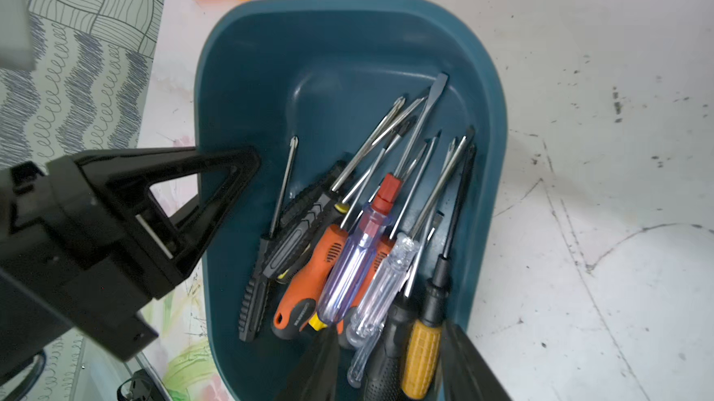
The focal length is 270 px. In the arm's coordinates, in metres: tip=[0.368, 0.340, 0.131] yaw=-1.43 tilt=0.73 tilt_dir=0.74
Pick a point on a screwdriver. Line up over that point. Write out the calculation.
Screwdriver: at (426, 330)
Spot straight below the gripper: (436, 300)
Offset right in the picture ≈ -0.006 m
Offset up in the picture ≈ -0.016 m
Picture right, in the arm's axes = (cos(yaw), sin(yaw)) = (cos(-1.43), sin(-1.43)) = (0.140, -0.990)
Picture up, in the arm's axes = (-sin(yaw), cos(yaw)) = (0.990, 0.140)
Move = offset right × picture right + offset up × picture up = -0.006 × (0.140, -0.990) + (-0.016) × (0.990, 0.140) = (-0.017, 0.004) m
New position = tip + move = (0.368, 0.340) + (-0.017, 0.004) = (0.351, 0.344) m
Length of the move = √((-0.017)² + 0.004²) = 0.017 m
Lined up to begin with (within 0.02 m)? 0.017 < 0.02, so yes
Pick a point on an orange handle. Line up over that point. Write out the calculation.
Orange handle: at (296, 308)
Spot straight below the gripper: (436, 300)
Offset right in the picture ≈ -0.097 m
Offset up in the picture ≈ -0.017 m
Picture right, in the arm's axes = (cos(yaw), sin(yaw)) = (cos(-1.43), sin(-1.43)) = (0.140, -0.990)
Picture up, in the arm's axes = (-sin(yaw), cos(yaw)) = (0.990, 0.140)
Move = offset right × picture right + offset up × picture up = -0.097 × (0.140, -0.990) + (-0.017) × (0.990, 0.140) = (-0.030, 0.094) m
New position = tip + move = (0.368, 0.340) + (-0.030, 0.094) = (0.338, 0.434) m
Length of the move = √((-0.030)² + 0.094²) = 0.099 m
Lined up to begin with (within 0.02 m)? 0.099 ≥ 0.02, so no
